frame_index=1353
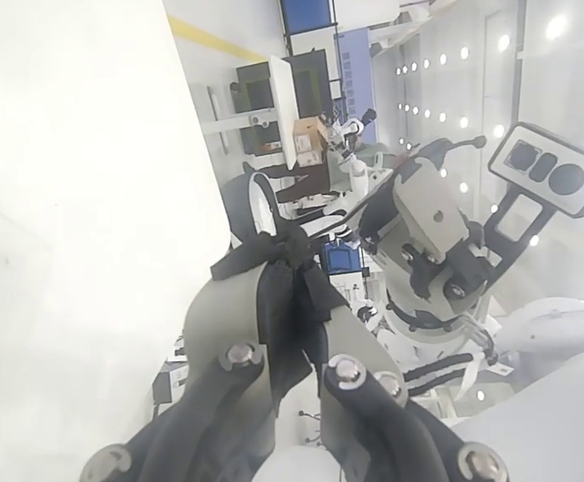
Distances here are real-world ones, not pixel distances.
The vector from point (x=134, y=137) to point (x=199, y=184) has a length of 0.20 m.
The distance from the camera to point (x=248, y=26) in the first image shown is 4.21 m.
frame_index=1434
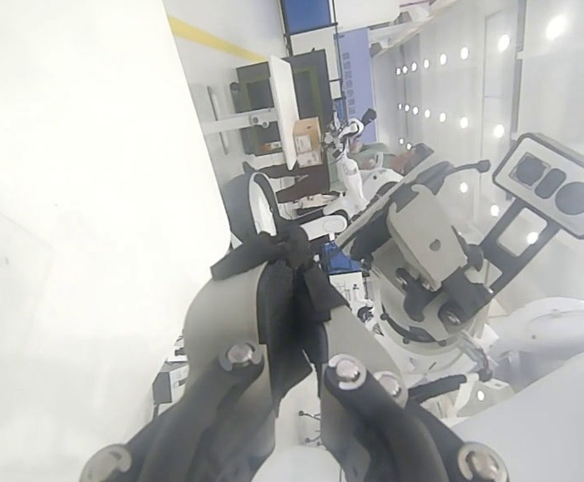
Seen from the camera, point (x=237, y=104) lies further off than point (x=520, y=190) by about 3.07 m.
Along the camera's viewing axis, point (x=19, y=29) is 0.36 m out.
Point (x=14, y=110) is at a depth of 0.34 m.
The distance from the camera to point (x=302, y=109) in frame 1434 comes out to 3.16 m.
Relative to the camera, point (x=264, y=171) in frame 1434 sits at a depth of 3.27 m.
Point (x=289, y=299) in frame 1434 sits 0.13 m from the camera.
